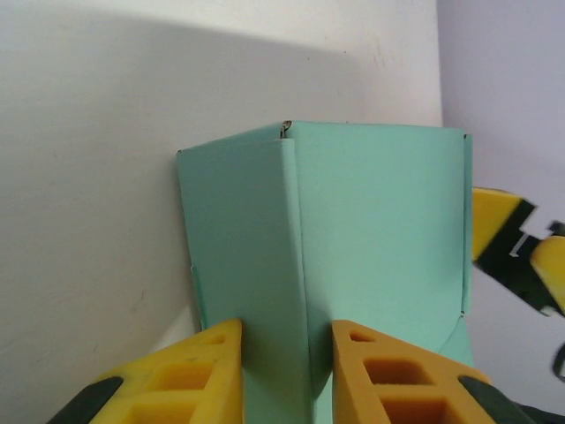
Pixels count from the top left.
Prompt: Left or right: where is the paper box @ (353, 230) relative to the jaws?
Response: right

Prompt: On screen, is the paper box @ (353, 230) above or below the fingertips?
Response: above

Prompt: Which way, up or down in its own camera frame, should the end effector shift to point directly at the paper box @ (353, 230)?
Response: up

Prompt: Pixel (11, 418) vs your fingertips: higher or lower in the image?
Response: lower

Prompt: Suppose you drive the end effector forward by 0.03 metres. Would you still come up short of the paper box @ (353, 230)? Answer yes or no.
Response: no

